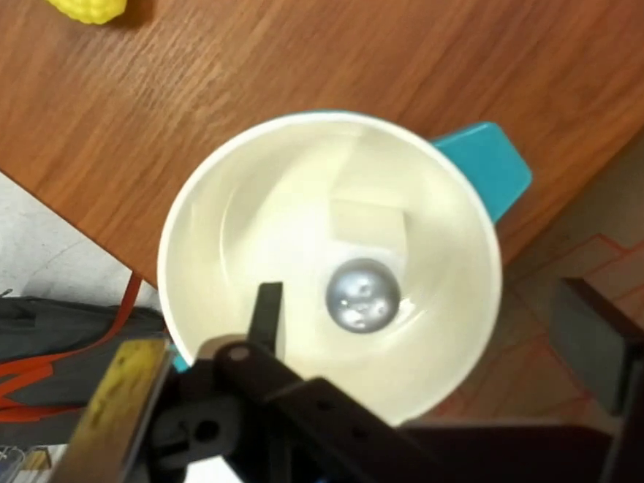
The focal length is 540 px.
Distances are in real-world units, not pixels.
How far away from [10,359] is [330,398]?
955 millimetres

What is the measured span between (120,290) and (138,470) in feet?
3.38

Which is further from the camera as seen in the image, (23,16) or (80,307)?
(80,307)

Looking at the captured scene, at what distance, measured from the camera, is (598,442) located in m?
0.09

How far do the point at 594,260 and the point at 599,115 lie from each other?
0.07 metres

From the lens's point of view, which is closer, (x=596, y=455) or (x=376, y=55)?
(x=596, y=455)

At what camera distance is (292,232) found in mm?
236

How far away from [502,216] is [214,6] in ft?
0.51

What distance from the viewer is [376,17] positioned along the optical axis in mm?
223

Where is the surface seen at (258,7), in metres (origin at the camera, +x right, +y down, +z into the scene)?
(-0.027, -0.098, 0.227)

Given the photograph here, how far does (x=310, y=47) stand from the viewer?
22.9cm

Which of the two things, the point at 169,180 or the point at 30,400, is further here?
the point at 30,400

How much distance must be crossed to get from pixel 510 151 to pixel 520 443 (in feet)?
0.51

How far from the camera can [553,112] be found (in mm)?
227

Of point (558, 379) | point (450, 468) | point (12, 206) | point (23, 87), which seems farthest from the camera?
point (12, 206)

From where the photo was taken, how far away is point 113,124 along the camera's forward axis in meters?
0.25

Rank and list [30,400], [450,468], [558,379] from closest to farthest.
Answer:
1. [450,468]
2. [558,379]
3. [30,400]

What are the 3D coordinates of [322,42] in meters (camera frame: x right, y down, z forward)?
(0.000, -0.084, 0.228)

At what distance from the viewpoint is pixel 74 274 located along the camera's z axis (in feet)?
3.45

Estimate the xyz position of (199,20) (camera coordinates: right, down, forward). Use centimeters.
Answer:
(-5.2, -9.4, 23.0)

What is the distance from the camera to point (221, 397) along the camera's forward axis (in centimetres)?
11.1

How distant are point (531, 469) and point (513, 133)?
0.17 metres

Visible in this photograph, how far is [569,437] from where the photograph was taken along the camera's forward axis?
0.303 feet
